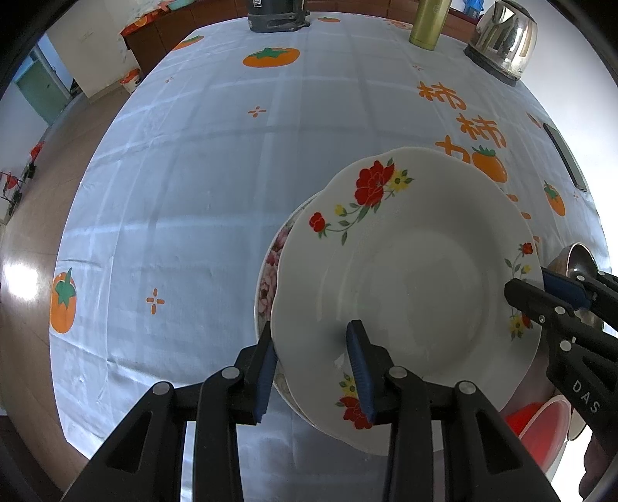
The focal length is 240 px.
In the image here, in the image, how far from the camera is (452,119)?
0.722 feet

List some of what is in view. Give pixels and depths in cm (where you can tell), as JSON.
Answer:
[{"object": "white plate", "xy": [410, 278], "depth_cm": 13.3}, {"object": "red bowl", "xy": [541, 429]}]

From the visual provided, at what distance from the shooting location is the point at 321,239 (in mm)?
113

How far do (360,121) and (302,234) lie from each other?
181mm

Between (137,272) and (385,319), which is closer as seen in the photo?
(385,319)

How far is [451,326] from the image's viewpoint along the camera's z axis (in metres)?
0.130

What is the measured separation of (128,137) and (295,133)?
0.813 feet

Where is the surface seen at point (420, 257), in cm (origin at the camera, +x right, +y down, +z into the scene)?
(6.6, -0.5, 13.4)

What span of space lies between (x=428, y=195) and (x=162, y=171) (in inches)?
9.69

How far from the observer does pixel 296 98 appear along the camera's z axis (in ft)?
0.733

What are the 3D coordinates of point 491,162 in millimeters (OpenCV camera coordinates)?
(215, -124, 203)

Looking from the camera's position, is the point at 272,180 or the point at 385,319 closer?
the point at 385,319

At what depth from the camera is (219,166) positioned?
0.199 metres

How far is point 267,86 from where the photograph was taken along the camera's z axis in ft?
0.762

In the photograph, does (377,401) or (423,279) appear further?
(423,279)

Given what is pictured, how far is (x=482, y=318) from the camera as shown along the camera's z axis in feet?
0.421

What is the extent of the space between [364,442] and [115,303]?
0.232m

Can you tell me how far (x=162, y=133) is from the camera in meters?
0.218
